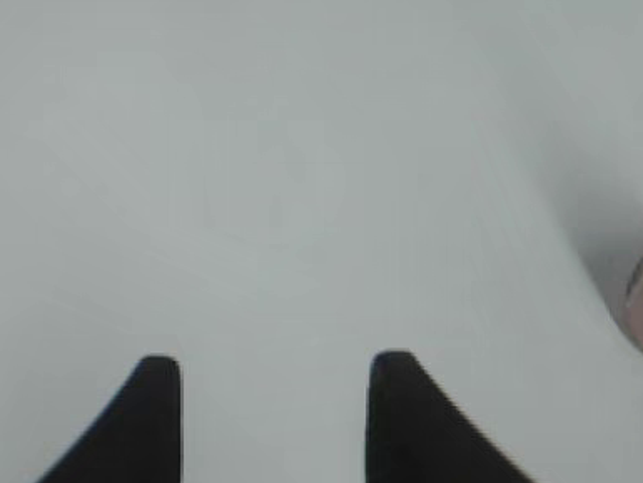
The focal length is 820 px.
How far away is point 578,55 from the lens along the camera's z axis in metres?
0.655

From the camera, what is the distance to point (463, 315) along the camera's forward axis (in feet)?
1.564

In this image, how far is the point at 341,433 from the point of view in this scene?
423 millimetres

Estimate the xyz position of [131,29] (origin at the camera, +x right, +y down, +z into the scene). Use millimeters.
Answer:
(-154, -171, 645)

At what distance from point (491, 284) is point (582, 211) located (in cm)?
9.2

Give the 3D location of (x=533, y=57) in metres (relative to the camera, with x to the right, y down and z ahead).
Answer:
(0.165, -0.144, 0.650)

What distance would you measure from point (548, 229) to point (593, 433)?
138 millimetres

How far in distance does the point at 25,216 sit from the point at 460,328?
271mm

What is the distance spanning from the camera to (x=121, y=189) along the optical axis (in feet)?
1.722

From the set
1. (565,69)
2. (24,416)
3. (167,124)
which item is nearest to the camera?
(24,416)

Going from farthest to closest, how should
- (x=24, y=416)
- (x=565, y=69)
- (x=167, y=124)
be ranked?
(x=565, y=69) → (x=167, y=124) → (x=24, y=416)

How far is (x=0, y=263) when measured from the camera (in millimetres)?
478

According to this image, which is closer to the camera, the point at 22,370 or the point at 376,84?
the point at 22,370

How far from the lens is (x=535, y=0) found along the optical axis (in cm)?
70.7

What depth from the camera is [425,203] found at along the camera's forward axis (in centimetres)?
53.5

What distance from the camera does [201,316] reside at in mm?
462

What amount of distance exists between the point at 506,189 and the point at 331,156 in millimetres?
117

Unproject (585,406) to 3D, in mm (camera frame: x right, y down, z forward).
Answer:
(134, 84, 445)

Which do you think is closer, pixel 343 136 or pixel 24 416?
pixel 24 416

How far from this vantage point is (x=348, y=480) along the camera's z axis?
16.00 inches

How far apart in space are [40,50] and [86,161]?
0.137 meters

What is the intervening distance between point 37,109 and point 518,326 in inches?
14.03
